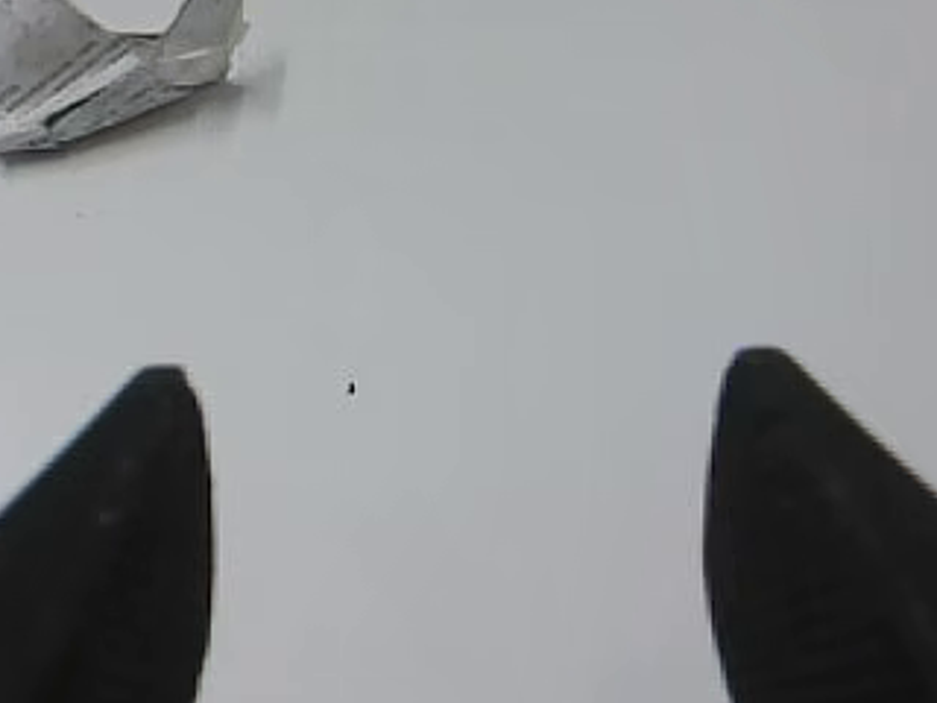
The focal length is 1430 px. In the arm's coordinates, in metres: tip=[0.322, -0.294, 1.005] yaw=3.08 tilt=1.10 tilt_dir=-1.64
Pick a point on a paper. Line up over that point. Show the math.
Paper: pixel (98, 65)
Going straight down, the gripper lands: below the image
Error right in the image ≈ -0.094 m
Error up in the image ≈ 0.224 m
Image right, in the arm's axes = (cos(yaw), sin(yaw)) = (cos(3.08), sin(3.08)) = (-0.998, 0.062)
Image up, in the arm's axes = (-sin(yaw), cos(yaw)) = (-0.062, -0.998)
Move = error right × image right + error up × image up = -0.094 × (-0.998, 0.062) + 0.224 × (-0.062, -0.998) = (0.080, -0.229) m
New position = tip + move = (0.322, -0.294) + (0.080, -0.229) = (0.402, -0.523) m
Length of the move = √(0.080² + (-0.229)²) = 0.243 m
Lined up before the move (within 0.02 m)? 0.243 ≥ 0.02, so no
